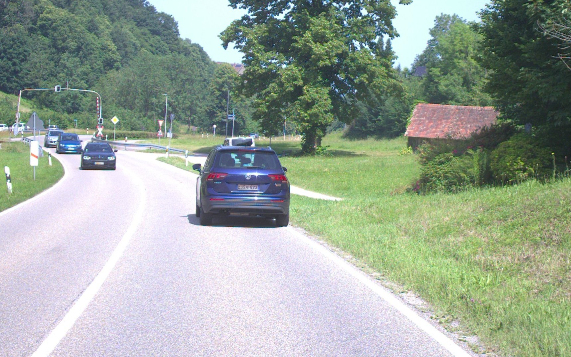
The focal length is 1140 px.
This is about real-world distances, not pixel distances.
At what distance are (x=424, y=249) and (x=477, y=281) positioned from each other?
11.4ft

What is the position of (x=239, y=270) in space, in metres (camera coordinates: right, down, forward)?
(-0.60, 1.17, 14.67)

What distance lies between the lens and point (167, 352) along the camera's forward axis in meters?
8.68

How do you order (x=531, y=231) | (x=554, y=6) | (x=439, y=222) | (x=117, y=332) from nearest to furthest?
(x=117, y=332)
(x=531, y=231)
(x=439, y=222)
(x=554, y=6)

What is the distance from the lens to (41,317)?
10490 mm

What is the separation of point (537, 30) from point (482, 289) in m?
20.8

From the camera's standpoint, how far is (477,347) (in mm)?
9187

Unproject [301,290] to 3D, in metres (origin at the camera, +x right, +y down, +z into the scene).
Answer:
(0.18, 1.23, 12.68)

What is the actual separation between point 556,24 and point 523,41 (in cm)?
262

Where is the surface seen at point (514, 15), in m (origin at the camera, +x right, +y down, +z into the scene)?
(6.07, -4.29, 30.12)

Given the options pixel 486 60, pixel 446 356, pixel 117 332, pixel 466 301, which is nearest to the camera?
pixel 446 356

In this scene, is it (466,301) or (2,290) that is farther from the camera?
(2,290)

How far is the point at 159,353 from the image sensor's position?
863cm

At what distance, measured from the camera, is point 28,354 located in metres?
8.68

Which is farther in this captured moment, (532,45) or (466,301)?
(532,45)

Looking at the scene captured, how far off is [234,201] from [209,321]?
455 inches

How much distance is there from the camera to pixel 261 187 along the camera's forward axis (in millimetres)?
22118

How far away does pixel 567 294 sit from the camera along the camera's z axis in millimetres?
10883

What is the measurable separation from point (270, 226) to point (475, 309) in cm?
1265

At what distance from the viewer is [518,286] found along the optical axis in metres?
11.5

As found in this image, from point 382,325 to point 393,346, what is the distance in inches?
40.2

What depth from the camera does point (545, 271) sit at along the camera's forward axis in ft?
40.5

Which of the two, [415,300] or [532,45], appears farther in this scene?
[532,45]
